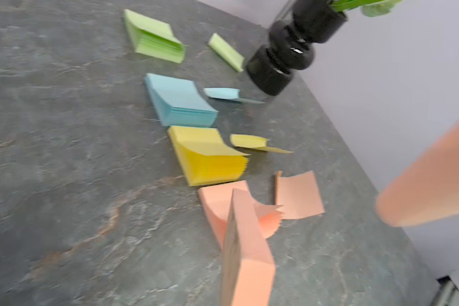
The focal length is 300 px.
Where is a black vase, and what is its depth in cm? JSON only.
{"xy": [285, 56], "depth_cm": 55.3}
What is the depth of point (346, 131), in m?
0.734
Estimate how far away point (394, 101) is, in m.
0.667
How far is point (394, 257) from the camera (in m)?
0.546
